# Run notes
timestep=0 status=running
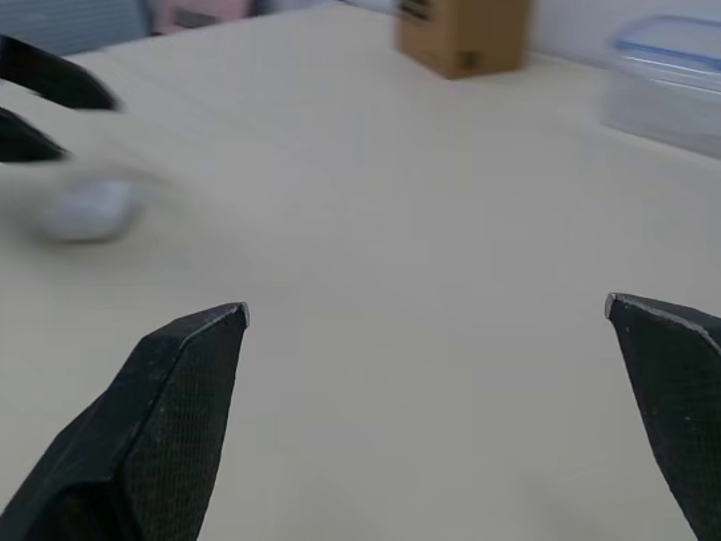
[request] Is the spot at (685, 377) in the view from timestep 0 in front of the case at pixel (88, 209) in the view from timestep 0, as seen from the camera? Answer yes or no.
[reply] yes
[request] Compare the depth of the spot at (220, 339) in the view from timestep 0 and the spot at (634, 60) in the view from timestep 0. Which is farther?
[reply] The spot at (634, 60) in the view from timestep 0, I'd say.
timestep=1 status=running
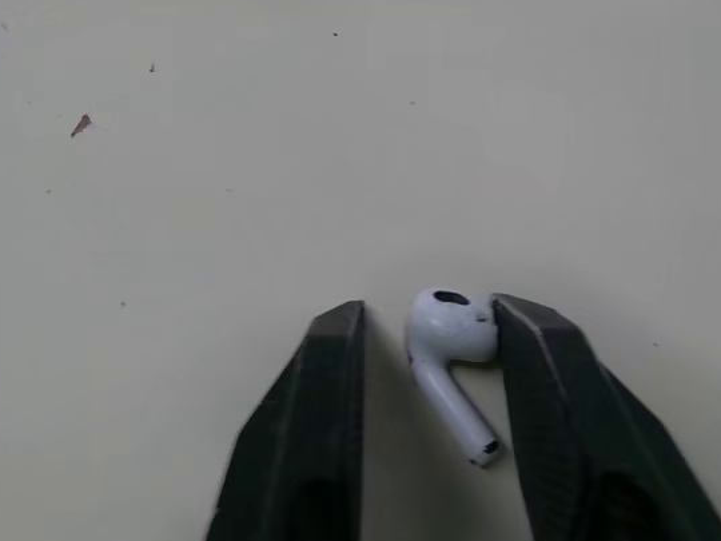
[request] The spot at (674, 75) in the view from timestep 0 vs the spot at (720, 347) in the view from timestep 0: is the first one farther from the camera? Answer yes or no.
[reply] yes
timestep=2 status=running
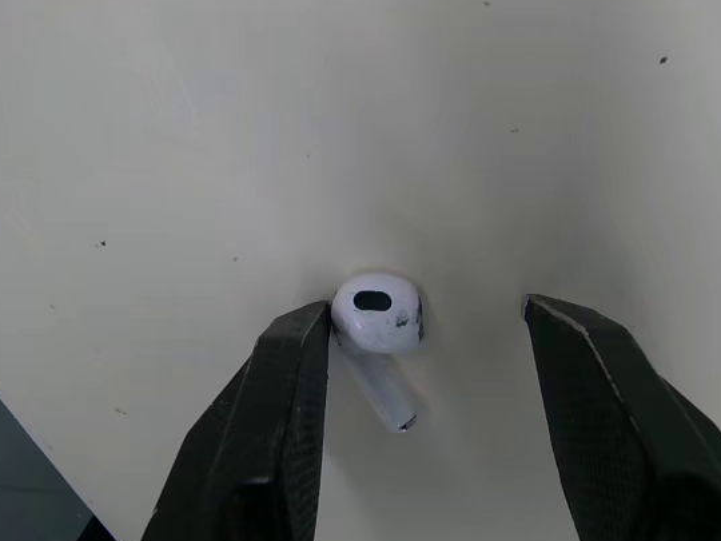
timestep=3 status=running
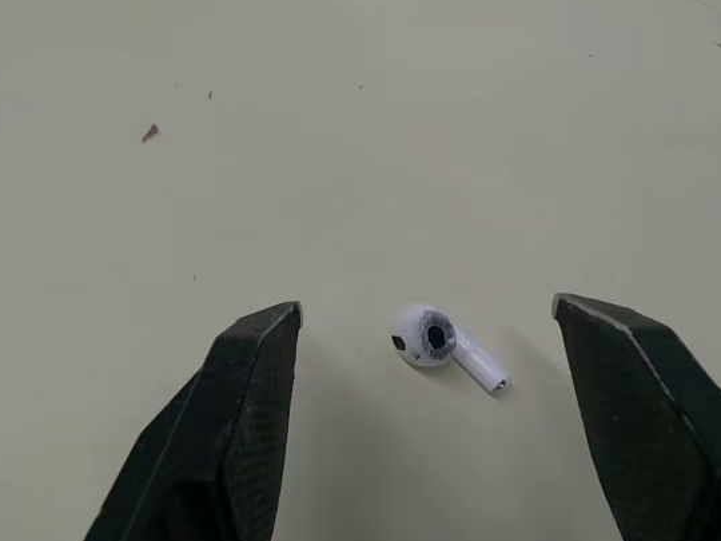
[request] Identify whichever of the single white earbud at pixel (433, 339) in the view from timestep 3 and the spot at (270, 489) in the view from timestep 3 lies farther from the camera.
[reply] The single white earbud at pixel (433, 339) in the view from timestep 3 is more distant.
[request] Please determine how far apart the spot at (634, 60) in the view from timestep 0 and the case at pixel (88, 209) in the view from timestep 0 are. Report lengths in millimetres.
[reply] Just about 444 mm.
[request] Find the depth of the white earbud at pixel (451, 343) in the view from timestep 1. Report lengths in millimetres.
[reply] The depth is 91 mm.
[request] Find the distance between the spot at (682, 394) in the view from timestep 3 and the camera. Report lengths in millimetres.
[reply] Looks like 63 mm.
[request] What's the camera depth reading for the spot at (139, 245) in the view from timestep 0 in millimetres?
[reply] 335 mm.
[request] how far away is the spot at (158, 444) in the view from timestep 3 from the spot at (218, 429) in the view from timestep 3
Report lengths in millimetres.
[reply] Close to 8 mm.
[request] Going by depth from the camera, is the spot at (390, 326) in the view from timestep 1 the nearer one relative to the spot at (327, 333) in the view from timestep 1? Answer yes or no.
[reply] no
